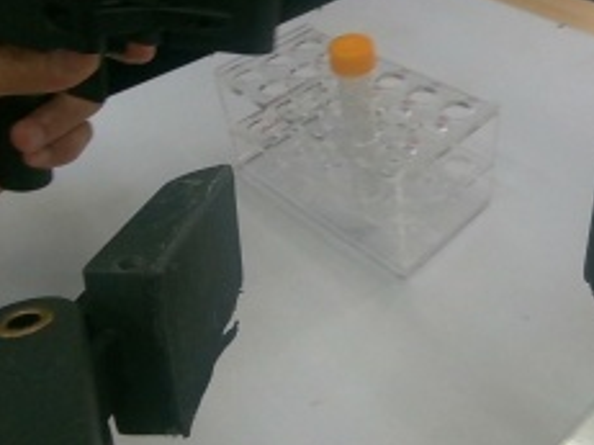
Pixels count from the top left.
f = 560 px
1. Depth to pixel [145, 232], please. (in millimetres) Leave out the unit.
82
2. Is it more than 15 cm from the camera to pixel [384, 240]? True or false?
True
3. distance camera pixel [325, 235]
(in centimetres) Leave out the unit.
33.6
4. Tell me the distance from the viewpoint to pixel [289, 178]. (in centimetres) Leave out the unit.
37.6
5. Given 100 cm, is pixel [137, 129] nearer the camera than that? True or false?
True
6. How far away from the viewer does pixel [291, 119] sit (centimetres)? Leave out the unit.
30.9
